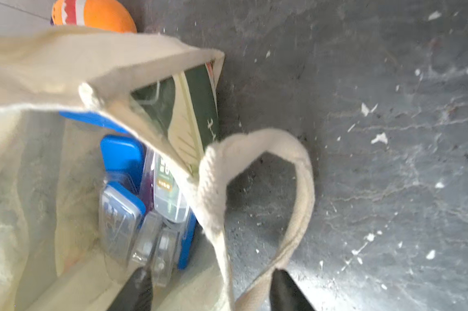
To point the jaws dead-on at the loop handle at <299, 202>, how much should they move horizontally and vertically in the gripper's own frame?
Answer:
right by 6.9 centimeters, down by 6.9 centimeters
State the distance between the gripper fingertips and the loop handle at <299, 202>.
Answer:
15.2 centimeters
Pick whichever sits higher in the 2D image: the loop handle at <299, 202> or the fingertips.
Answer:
the loop handle at <299, 202>
